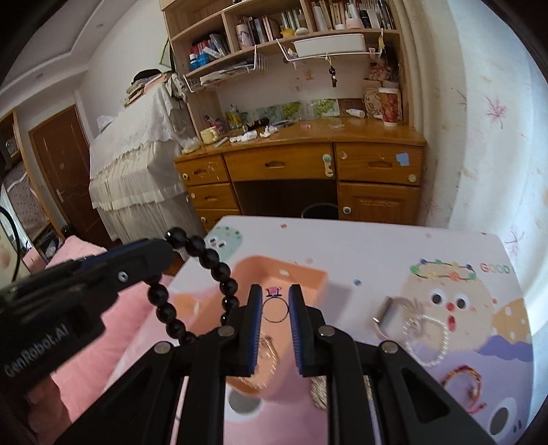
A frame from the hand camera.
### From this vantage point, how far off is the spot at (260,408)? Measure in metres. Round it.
0.18 metres

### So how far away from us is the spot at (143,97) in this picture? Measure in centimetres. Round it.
93 centimetres

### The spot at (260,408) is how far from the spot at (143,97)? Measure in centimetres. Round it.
156 centimetres

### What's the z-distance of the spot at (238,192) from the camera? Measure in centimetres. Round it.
101 centimetres

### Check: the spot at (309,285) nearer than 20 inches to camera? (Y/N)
Y

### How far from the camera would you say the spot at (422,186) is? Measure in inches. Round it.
25 inches

